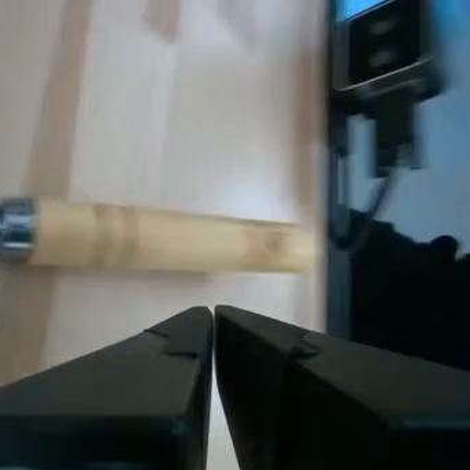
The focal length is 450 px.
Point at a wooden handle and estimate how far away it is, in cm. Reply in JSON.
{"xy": [92, 235], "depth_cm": 10.9}
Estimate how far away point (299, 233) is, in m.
0.143
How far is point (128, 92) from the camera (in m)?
0.145
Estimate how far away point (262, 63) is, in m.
0.198
